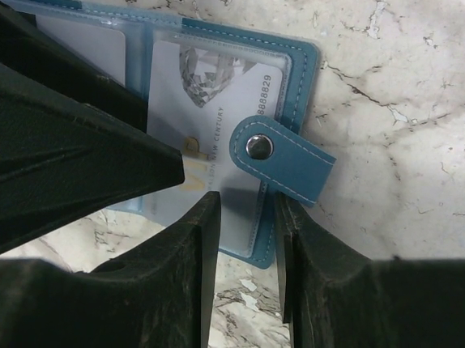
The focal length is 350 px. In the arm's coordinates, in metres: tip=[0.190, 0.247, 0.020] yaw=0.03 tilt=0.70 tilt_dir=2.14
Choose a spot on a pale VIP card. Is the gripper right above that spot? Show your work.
Pale VIP card: at (212, 88)
Spot straight below the gripper: (250, 197)
Error right in the image ≈ -0.014 m
Error up in the image ≈ 0.046 m
Image right, in the arm's axes = (cos(yaw), sin(yaw)) = (cos(0.03), sin(0.03)) = (1.000, 0.030)
Image up, in the arm's axes = (-sin(yaw), cos(yaw)) = (-0.030, 1.000)
Move = error right · image right + error up · image up = -0.014 · (1.000, 0.030) + 0.046 · (-0.030, 1.000) = (-0.015, 0.046) m
Target = tip + move = (0.190, 0.247) + (-0.015, 0.046) = (0.175, 0.293) m
Length of the move = √((-0.015)² + 0.046²) = 0.048 m
Lined up (within 0.02 m)? 0.048 ≥ 0.02, so no
